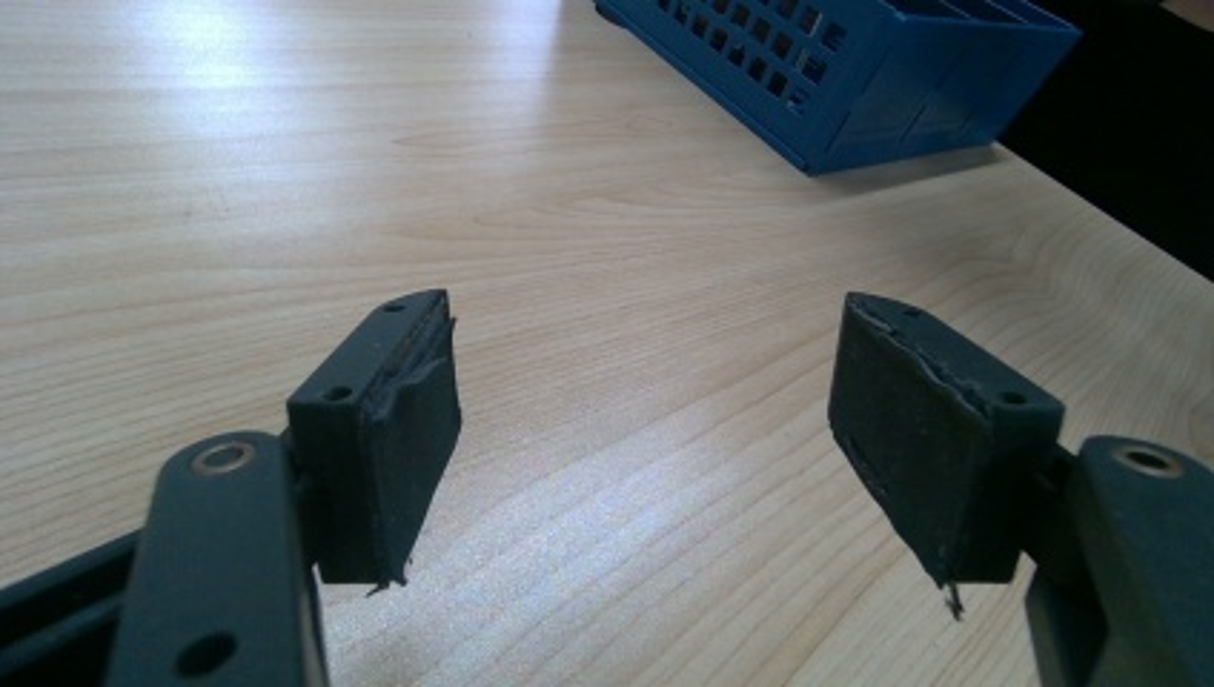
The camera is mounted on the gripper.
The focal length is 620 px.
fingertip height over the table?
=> The drop is 7.7 cm.
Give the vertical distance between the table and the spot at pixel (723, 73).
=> Its height is 1.6 cm.
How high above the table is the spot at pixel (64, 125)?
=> Its height is 0.0 cm.
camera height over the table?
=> It's 14.7 cm up.
